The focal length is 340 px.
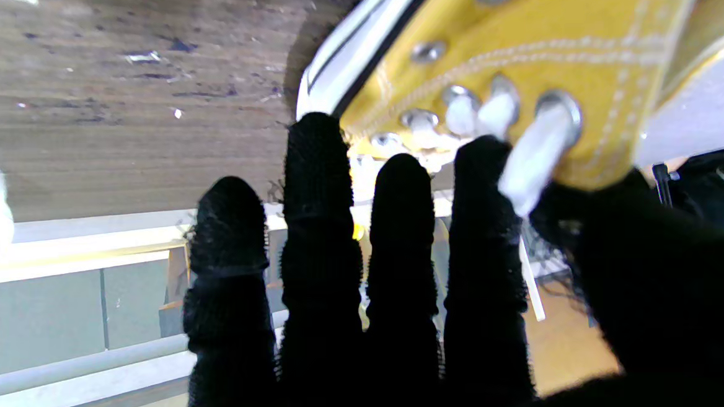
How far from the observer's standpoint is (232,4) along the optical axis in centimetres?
8.7

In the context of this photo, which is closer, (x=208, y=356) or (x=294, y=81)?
(x=208, y=356)

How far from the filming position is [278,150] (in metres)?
0.183

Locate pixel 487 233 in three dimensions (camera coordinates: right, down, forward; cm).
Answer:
(3.7, 0.9, 10.0)

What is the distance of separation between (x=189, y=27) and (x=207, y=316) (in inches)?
3.06

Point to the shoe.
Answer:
[527,37]

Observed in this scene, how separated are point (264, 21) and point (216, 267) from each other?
0.069m

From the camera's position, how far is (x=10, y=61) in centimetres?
9.3

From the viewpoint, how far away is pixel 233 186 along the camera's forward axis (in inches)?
3.69

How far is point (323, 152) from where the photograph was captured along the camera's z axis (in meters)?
0.091

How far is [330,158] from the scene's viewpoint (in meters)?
0.091

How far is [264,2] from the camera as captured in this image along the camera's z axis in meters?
0.088

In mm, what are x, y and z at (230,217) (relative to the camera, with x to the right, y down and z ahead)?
(-35, 4, 91)

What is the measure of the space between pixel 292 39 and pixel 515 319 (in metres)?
0.108

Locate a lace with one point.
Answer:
(527, 161)

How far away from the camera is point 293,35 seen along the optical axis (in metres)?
0.101

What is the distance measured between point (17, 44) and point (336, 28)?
84mm
